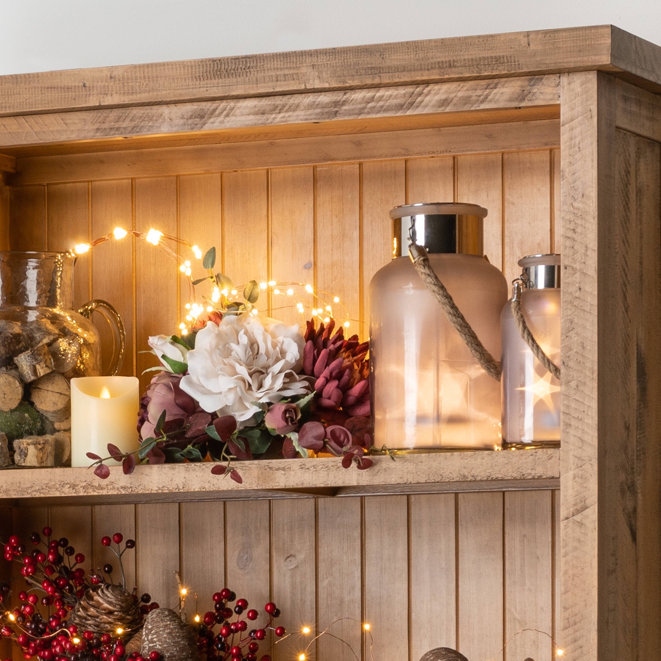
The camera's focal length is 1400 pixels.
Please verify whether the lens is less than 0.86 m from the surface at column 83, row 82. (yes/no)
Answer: No.
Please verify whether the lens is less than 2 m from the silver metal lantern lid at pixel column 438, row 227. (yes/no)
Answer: Yes.
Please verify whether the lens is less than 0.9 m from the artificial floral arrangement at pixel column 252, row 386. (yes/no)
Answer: No.
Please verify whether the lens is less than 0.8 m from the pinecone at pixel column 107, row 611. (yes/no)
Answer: No.
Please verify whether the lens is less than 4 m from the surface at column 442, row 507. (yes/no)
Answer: Yes.
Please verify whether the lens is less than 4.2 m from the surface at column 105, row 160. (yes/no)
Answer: Yes.
